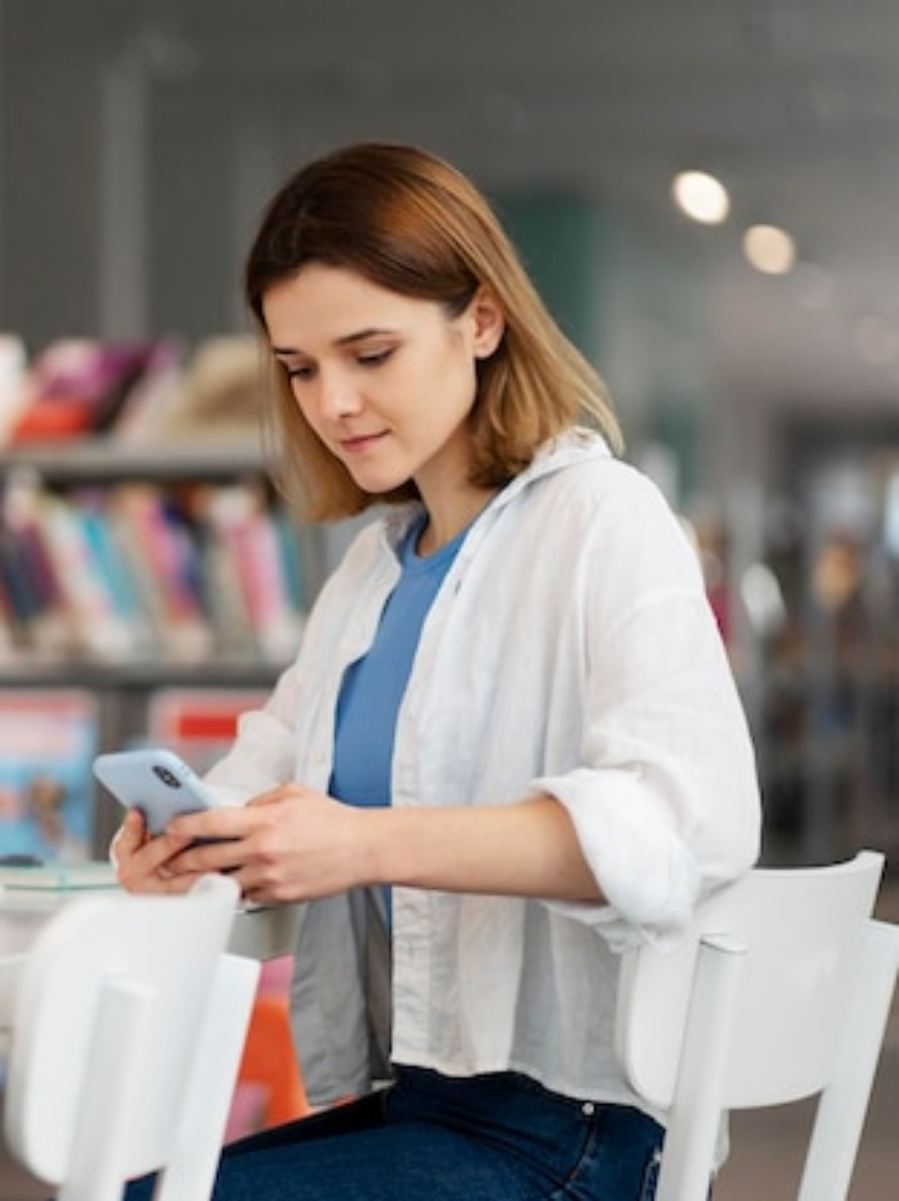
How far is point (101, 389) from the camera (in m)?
5.422
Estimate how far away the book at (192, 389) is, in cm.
531.2
